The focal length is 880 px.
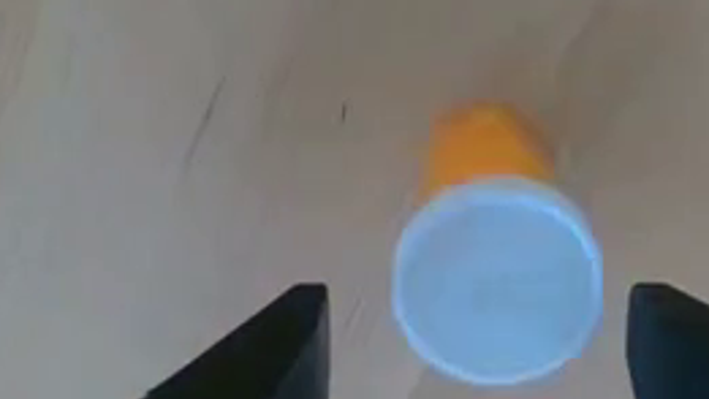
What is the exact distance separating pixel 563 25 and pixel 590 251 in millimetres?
63

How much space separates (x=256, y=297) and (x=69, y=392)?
4.6cm

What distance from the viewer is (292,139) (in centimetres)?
16.3

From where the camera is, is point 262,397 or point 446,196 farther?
point 446,196

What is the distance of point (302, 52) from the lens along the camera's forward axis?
0.521 ft

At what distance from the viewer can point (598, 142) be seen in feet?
0.519

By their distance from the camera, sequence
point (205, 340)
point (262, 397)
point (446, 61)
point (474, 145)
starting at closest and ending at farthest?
point (262, 397), point (474, 145), point (446, 61), point (205, 340)

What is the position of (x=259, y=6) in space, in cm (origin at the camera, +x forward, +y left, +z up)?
(15.7, 1.7, 3.5)

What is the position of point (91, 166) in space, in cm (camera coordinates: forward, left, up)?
(16.9, 5.1, 0.6)

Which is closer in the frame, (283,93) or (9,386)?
(283,93)

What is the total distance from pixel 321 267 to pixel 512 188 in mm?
74

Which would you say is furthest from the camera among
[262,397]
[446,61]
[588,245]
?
[446,61]

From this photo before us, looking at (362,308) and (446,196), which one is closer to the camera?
(446,196)

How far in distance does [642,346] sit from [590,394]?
0.255ft

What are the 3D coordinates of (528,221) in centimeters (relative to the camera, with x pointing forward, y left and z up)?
(10.2, -2.1, -0.2)

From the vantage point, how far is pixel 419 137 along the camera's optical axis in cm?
16.1

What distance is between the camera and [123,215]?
0.171 m

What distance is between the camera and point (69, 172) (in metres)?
0.170

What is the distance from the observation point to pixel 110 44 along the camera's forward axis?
162 millimetres

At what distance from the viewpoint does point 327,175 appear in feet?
0.541

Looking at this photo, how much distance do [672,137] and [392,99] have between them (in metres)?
0.052

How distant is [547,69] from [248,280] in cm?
7.0

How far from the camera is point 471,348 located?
106mm
